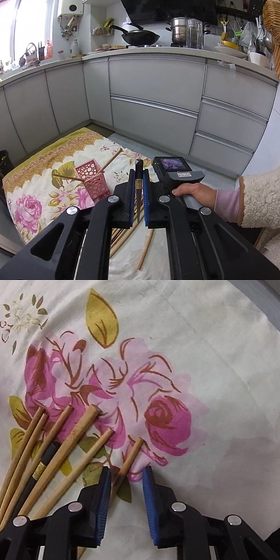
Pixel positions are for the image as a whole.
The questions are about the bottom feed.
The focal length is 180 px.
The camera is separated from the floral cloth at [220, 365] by 112 millimetres.
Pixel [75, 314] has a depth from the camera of 121 millimetres.
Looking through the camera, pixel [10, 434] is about 139 millimetres away.
